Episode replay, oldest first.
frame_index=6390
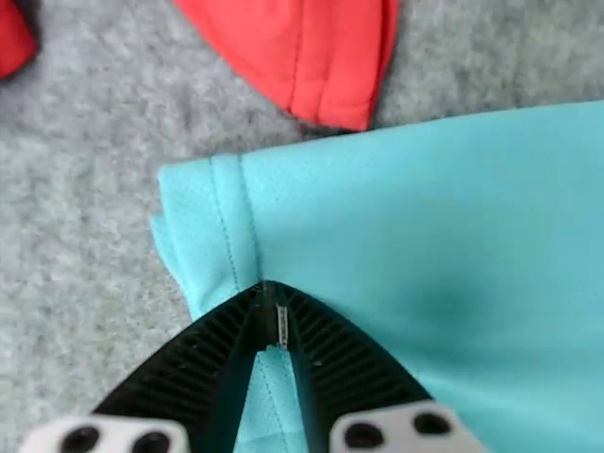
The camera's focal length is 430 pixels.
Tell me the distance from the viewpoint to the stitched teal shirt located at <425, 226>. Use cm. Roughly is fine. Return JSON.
{"estimate_cm": 11}
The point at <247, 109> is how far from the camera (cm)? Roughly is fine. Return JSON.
{"estimate_cm": 11}
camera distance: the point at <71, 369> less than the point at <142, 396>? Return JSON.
{"estimate": false}
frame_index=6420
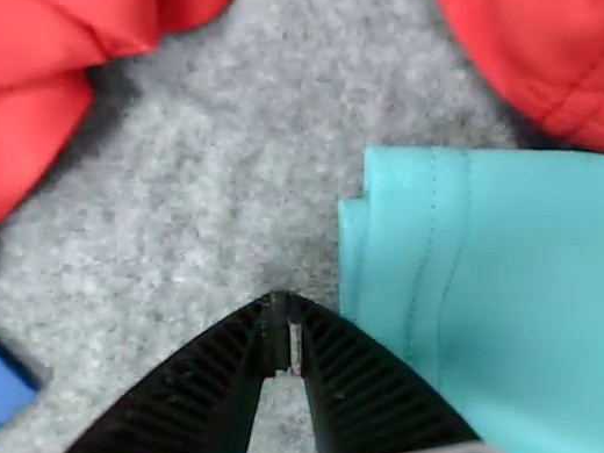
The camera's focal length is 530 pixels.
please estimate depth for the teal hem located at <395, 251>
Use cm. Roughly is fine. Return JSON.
{"estimate_cm": 11}
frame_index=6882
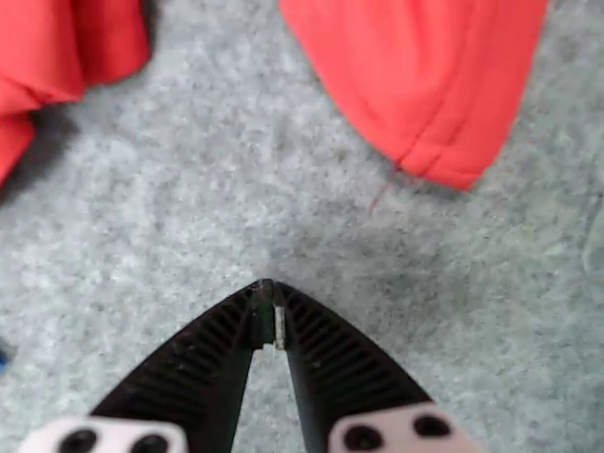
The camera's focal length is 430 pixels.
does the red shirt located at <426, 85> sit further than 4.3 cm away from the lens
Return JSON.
{"estimate": true}
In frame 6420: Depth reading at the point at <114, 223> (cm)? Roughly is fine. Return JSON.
{"estimate_cm": 11}
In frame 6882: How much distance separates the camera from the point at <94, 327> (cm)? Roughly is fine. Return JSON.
{"estimate_cm": 12}
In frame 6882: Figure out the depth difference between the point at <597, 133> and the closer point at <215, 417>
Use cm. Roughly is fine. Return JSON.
{"estimate_cm": 3}
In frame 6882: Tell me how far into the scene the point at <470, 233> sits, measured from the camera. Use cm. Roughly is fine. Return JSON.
{"estimate_cm": 12}
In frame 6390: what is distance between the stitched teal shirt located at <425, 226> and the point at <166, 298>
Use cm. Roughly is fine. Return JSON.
{"estimate_cm": 7}
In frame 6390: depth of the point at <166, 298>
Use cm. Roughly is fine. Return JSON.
{"estimate_cm": 12}
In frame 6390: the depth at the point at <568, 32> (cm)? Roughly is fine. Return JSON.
{"estimate_cm": 10}
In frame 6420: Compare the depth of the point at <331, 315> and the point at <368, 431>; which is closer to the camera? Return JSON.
{"estimate": "point at <368, 431>"}
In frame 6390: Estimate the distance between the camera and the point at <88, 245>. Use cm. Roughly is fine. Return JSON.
{"estimate_cm": 12}
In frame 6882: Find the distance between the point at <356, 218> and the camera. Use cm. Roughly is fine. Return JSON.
{"estimate_cm": 11}
